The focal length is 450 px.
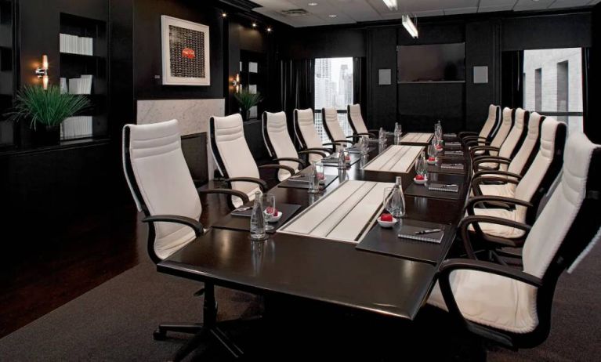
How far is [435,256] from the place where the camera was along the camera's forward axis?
1522 mm

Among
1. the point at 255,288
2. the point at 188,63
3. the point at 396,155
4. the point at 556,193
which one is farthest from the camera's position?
the point at 188,63

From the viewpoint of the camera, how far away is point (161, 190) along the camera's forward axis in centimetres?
237

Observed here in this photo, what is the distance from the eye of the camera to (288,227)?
1876 mm

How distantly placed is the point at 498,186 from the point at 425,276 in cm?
276

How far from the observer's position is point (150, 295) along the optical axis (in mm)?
2832

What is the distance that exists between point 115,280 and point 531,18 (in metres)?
8.16

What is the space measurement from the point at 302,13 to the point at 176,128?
6031 millimetres

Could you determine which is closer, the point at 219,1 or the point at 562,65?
the point at 219,1

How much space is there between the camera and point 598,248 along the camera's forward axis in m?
3.77

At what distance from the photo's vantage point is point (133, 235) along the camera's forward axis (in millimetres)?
4121

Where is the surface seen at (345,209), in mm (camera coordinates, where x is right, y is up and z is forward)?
(216, -138, 2168)

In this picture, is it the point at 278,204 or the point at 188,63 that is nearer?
the point at 278,204

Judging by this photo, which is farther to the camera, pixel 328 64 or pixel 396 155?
pixel 328 64

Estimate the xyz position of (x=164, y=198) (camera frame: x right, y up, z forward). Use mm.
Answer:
(-722, -93, 2373)

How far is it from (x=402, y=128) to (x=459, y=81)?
4.56 ft

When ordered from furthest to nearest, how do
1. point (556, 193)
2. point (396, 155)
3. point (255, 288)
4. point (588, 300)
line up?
1. point (396, 155)
2. point (588, 300)
3. point (556, 193)
4. point (255, 288)

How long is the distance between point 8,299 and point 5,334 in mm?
480

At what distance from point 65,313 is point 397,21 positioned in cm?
793

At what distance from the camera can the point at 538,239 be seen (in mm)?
1712

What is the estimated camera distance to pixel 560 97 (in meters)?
9.23

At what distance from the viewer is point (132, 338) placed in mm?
2342

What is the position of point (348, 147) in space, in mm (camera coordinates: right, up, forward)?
(498, 347, 4672)
